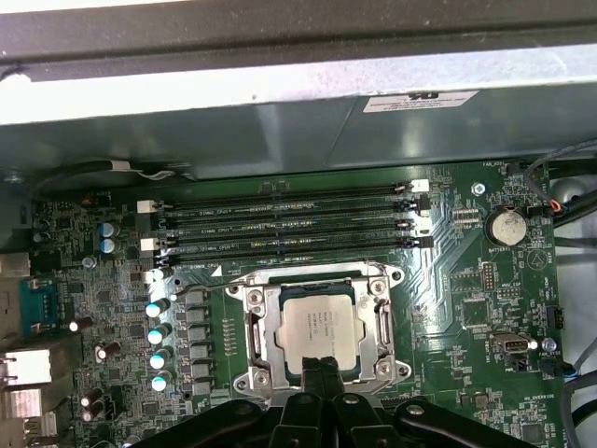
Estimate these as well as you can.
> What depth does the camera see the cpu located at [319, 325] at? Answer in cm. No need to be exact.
20 cm.
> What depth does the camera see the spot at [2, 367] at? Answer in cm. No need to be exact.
18 cm.
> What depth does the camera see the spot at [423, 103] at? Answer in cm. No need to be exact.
11 cm.
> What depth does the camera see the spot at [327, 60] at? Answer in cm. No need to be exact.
6 cm.
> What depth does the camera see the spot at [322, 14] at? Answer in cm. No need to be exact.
6 cm.
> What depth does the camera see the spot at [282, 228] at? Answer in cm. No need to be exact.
21 cm.
